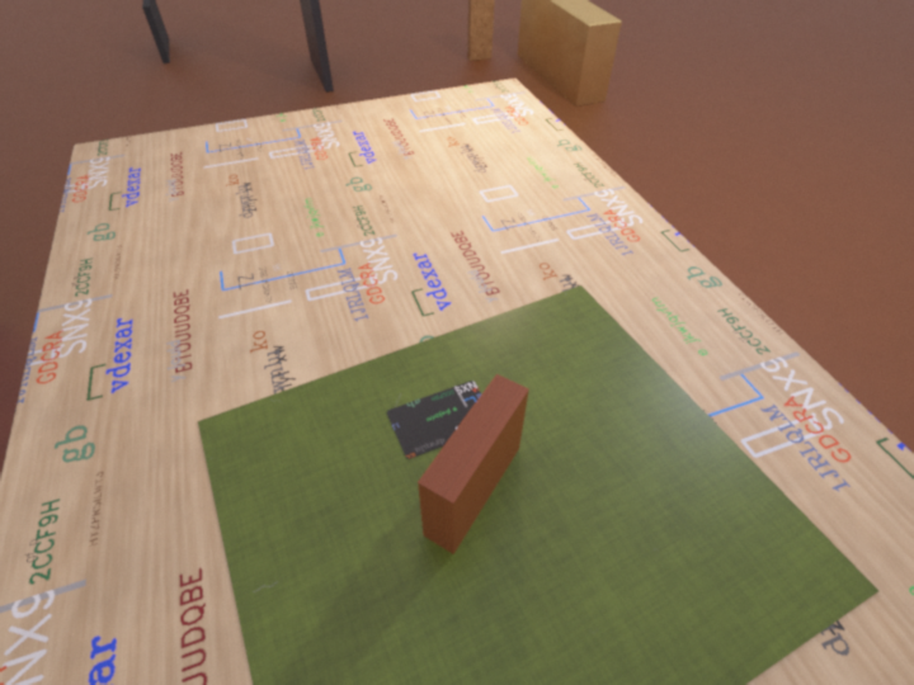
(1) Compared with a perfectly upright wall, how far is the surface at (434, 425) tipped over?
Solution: 90°
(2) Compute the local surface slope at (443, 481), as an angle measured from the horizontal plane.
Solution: 0°
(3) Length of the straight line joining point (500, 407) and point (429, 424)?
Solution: 0.11 m
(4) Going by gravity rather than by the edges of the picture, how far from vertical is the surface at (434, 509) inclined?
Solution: 0°
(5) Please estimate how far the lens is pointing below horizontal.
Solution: 47°
